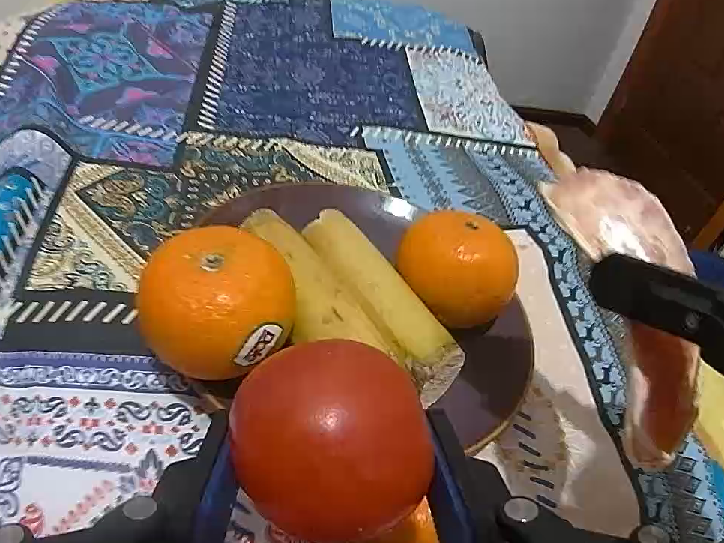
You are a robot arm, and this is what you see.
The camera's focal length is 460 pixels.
Width-wise, the orange @ (217, 292) comes in at 2.4 in.
Going straight from the dark round plate @ (480, 403) to the orange @ (217, 292) covers 5.3 in.
Between the orange @ (217, 292) and the dark round plate, the nearer to the camera turns out to be the orange.
